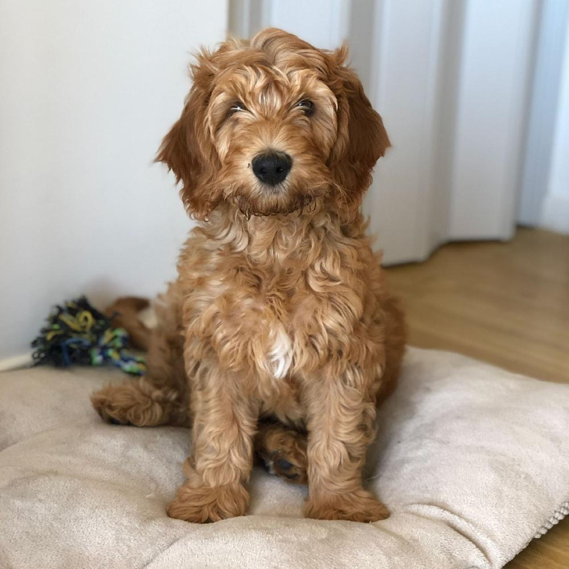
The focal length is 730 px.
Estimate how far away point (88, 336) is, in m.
0.891
